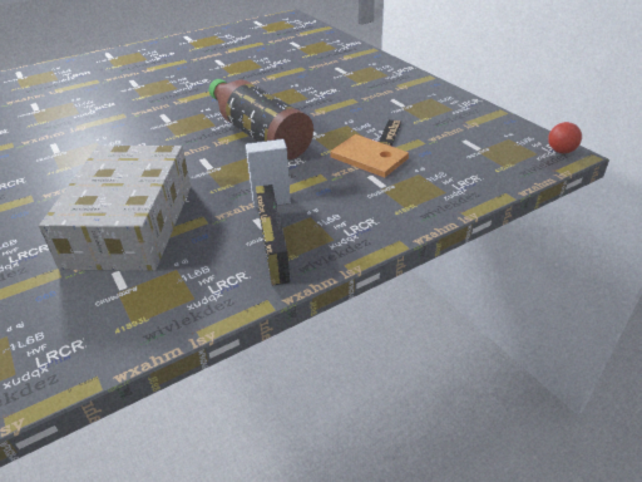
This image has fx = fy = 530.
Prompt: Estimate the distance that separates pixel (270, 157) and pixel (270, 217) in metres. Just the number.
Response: 0.082

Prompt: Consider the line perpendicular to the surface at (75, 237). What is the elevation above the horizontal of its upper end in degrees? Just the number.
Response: 0

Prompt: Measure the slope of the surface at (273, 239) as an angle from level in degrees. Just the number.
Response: 1

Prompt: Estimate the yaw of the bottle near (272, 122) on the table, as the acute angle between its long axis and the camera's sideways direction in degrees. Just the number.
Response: 52

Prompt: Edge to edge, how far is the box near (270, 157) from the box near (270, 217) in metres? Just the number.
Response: 0.018

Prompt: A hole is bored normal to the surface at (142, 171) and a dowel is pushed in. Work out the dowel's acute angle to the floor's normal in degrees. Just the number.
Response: 0

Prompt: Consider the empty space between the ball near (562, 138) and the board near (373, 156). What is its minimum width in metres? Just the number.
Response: 0.181

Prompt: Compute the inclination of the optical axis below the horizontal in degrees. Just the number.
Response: 39

